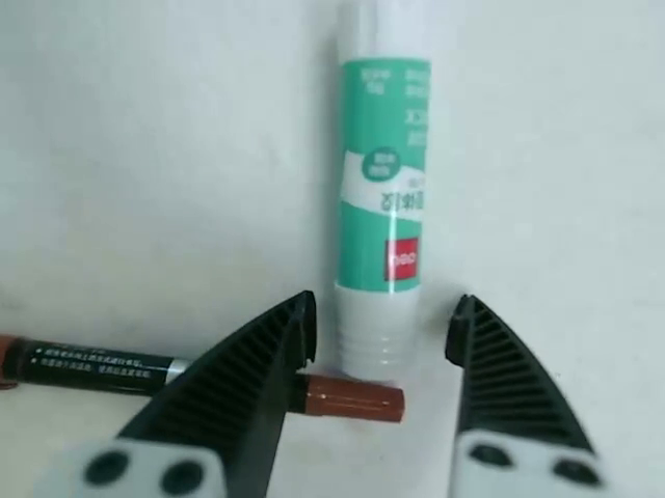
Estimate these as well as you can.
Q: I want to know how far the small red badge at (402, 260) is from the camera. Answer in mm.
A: 128
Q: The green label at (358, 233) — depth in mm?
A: 127
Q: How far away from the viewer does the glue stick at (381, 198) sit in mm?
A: 123
